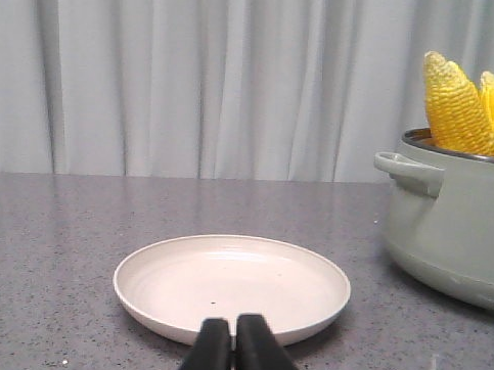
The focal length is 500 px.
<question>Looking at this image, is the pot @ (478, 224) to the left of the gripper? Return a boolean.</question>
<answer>False</answer>
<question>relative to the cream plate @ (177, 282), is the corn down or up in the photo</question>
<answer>Up.</answer>
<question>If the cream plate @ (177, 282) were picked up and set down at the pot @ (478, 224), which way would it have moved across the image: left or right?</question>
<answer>Right.</answer>
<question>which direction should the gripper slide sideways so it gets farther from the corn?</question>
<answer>Left.</answer>
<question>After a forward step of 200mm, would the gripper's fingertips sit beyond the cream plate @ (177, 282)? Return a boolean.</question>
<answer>False</answer>
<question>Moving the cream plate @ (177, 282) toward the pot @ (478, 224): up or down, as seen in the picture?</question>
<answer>Up.</answer>
